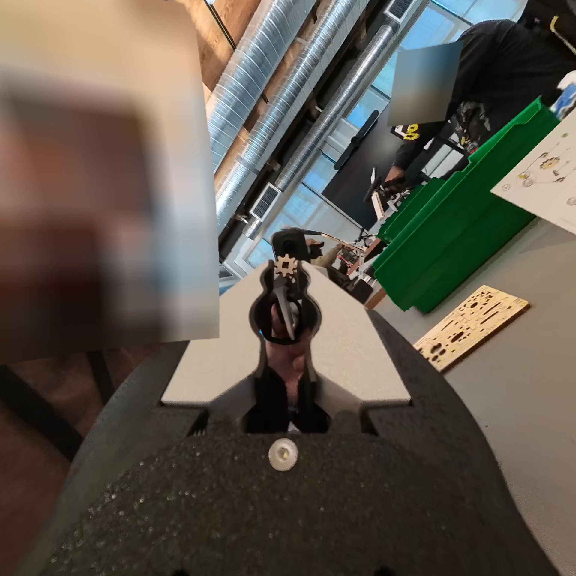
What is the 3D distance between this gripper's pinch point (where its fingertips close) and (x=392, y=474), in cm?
11.9

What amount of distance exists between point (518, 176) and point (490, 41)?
1.114 m

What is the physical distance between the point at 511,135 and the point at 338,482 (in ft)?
1.402

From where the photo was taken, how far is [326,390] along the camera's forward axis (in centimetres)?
6.8

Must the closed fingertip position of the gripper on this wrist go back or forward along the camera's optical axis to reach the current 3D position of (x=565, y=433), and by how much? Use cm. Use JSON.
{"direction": "back", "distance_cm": 2.8}

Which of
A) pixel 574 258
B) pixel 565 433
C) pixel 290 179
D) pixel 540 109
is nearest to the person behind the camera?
pixel 565 433

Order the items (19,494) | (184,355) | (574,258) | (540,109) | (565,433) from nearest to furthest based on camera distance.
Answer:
(184,355) < (565,433) < (19,494) < (574,258) < (540,109)

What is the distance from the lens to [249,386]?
69 mm

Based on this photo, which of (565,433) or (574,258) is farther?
(574,258)

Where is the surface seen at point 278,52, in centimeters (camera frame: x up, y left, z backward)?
(249.9, 9.7, -256.9)

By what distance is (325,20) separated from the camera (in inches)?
111.19

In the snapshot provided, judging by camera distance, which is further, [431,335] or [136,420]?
[431,335]

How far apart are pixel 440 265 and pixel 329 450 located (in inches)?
14.69

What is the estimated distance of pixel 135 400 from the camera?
6.4 centimetres

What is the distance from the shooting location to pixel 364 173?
3.601 m

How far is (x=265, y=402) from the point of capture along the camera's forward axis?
167 millimetres

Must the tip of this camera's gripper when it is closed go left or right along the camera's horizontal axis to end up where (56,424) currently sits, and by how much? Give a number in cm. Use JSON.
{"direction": "left", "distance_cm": 20.1}

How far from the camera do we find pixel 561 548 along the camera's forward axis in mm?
98

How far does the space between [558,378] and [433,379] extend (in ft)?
0.490

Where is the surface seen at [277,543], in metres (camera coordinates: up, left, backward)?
(-0.041, 0.002, -0.039)

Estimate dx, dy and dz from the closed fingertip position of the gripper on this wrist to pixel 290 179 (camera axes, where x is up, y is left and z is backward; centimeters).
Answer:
(208.0, -5.6, -450.3)

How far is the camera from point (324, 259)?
2139 mm

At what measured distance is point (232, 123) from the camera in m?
2.751

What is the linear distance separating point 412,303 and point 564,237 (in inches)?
6.78

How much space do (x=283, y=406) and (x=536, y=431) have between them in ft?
0.509

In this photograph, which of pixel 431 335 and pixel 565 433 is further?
pixel 431 335

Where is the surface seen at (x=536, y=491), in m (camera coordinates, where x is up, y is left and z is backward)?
(-0.099, -0.121, -0.118)
